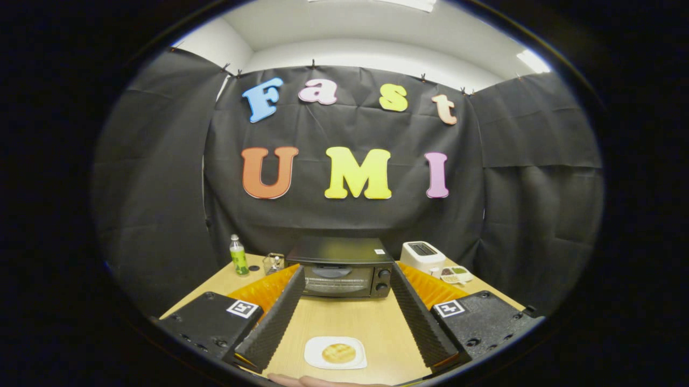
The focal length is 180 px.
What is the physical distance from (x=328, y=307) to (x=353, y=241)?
0.952 ft

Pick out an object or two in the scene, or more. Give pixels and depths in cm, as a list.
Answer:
- wooden table (344, 323): 38.4 cm
- black toaster oven (340, 267): 46.5 cm

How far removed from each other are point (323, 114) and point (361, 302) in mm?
1038

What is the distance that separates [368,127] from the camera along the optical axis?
91.4 cm

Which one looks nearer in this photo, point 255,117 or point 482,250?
point 255,117

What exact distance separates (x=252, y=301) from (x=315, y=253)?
0.456m

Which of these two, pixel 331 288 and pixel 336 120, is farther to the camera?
pixel 336 120

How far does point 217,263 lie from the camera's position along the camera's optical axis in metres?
0.784

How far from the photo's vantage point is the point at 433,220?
0.927 m

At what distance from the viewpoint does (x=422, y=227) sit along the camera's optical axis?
91.8 cm

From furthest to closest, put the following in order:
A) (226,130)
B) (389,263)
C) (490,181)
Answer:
1. (490,181)
2. (226,130)
3. (389,263)

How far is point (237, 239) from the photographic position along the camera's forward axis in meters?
0.555

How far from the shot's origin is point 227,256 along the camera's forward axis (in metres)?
0.814

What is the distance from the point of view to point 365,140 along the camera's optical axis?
91.4 centimetres

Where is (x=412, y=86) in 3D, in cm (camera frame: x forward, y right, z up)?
(94.1, 46.0, 94.0)

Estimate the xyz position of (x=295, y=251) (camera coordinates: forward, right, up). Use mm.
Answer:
(518, -165, -183)

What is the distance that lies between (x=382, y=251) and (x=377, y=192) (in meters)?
0.421

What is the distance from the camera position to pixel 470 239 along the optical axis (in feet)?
3.122
